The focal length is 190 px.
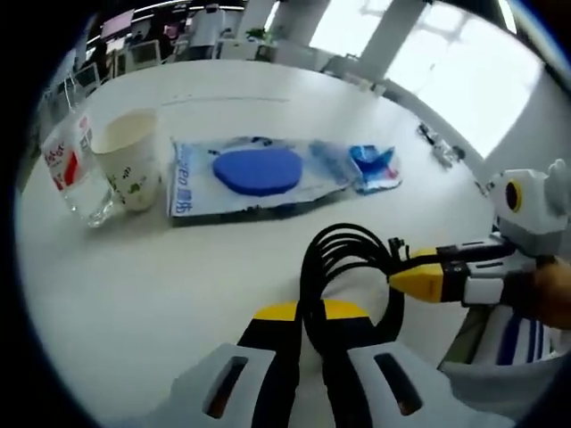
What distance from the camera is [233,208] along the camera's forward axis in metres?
0.166

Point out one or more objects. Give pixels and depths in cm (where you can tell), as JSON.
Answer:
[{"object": "white table", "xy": [134, 294]}, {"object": "plastic bottle", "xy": [71, 169]}, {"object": "coiled black cable", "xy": [343, 267]}, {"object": "paper cup", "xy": [129, 156]}, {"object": "clear package", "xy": [254, 174]}, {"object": "blue packet", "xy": [375, 168], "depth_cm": 29.9}]

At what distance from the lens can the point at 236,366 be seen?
0.050 metres

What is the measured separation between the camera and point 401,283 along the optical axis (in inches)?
5.21

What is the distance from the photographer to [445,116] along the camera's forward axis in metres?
1.454

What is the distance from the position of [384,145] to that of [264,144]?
0.324m

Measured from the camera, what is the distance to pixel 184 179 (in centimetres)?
15.9

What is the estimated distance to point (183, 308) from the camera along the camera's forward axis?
0.112 metres

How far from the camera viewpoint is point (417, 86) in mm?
1585

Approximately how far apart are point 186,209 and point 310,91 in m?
0.553

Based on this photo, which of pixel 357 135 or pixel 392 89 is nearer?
pixel 357 135

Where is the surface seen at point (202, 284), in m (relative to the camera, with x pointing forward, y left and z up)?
(0.128, 0.081, -0.051)

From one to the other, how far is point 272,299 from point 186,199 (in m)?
0.120

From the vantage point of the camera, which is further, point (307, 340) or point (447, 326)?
point (447, 326)

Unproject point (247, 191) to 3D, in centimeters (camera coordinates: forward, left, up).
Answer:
(18.5, 5.7, 3.0)

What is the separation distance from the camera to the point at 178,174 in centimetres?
15.3

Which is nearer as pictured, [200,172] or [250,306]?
[250,306]

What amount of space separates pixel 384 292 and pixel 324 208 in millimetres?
117
